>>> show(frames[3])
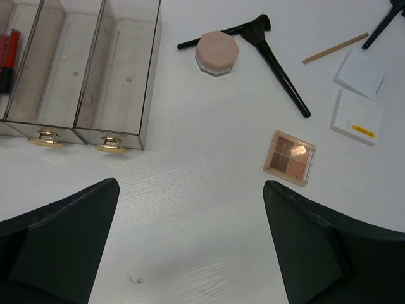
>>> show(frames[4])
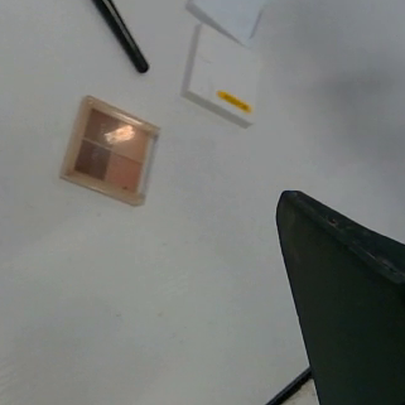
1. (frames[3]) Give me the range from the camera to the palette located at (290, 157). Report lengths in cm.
37 cm
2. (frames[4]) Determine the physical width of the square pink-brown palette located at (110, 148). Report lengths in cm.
7 cm
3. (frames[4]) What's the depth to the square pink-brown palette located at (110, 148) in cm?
38 cm
